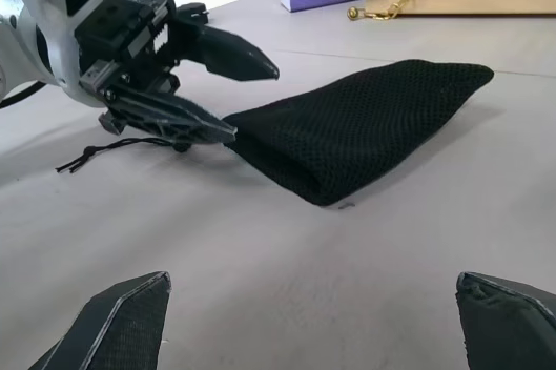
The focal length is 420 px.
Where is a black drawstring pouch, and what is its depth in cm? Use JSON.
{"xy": [326, 141], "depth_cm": 22.8}
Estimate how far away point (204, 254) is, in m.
0.188
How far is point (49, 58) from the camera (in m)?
0.230
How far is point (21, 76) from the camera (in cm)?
26.8
